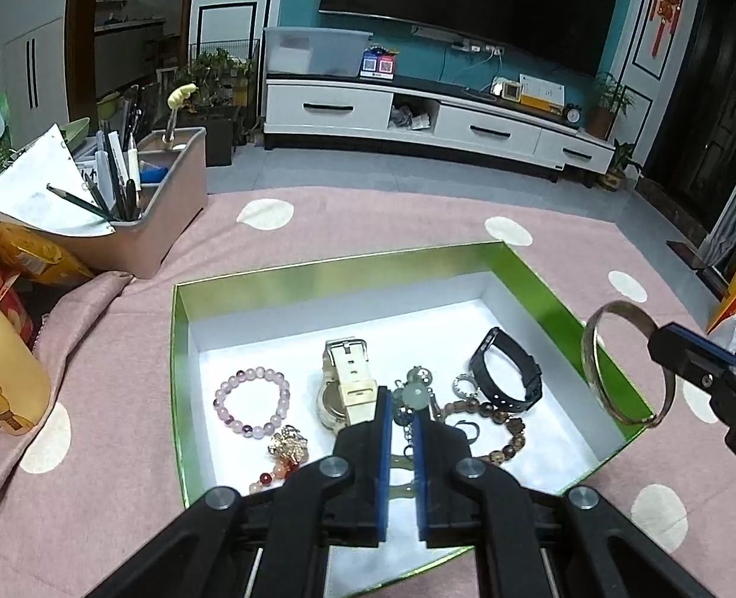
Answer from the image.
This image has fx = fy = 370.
Operator: Which is the closer of the two, the cream watch seen at 346,390 or the pink pen holder seen at 162,224?
(a) the cream watch
(b) the pink pen holder
Robot: a
Operator: In terms of distance from the camera, does the spot at pixel 198,171 exceed the green box seen at 340,271?
(a) No
(b) Yes
Robot: b
Operator: Is the spot at pixel 553,190 located more distant from the camera compared to the spot at pixel 337,562?
(a) No
(b) Yes
Robot: b
Operator: Of the spot at pixel 219,169 and the spot at pixel 627,200, which one is farther from the camera?
(a) the spot at pixel 627,200
(b) the spot at pixel 219,169
Robot: a
